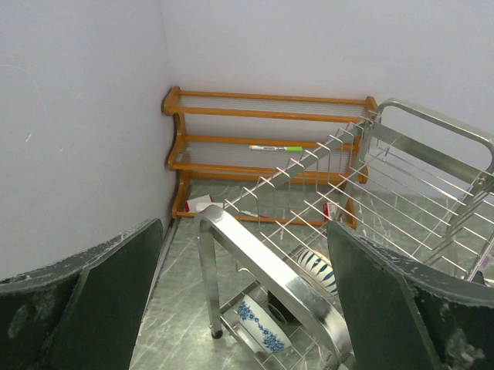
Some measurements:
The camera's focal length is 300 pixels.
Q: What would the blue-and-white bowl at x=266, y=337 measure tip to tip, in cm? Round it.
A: 10 cm
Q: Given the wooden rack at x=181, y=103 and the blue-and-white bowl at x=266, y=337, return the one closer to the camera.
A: the blue-and-white bowl
